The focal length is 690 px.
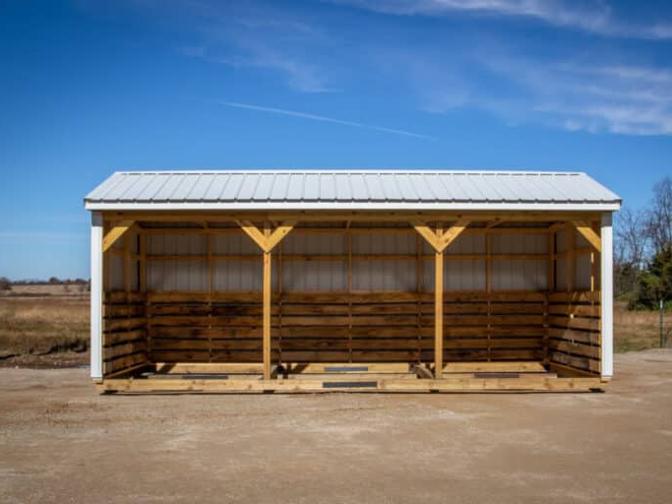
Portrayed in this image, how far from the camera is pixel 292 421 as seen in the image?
30.0 feet

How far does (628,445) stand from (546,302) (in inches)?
264

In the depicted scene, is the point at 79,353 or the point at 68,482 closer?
the point at 68,482

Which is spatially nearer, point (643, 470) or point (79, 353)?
point (643, 470)

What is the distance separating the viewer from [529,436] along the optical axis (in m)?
8.17

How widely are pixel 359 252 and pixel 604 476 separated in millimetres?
8458

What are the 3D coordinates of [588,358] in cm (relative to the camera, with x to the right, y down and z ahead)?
(448, 189, 1209)

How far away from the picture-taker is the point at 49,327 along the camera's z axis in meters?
25.9

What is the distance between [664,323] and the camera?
979 inches

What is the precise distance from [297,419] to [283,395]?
2.31 meters

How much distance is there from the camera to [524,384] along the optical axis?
11599mm

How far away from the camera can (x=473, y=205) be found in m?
11.4

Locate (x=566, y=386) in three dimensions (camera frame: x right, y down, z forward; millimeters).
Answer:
(3922, 2288, 11637)

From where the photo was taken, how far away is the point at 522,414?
9636 mm

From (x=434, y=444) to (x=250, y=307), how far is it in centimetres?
709

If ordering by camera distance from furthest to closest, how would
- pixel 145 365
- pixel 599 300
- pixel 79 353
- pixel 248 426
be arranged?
pixel 79 353, pixel 145 365, pixel 599 300, pixel 248 426

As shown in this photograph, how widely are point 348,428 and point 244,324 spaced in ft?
19.4

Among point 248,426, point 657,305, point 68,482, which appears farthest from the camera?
point 657,305

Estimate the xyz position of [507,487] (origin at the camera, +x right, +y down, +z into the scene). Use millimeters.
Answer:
(1499, 2064, 5994)

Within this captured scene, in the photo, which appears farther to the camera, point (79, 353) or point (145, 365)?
point (79, 353)

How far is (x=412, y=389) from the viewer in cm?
1157

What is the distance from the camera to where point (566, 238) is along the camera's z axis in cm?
1361

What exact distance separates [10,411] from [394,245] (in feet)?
25.2
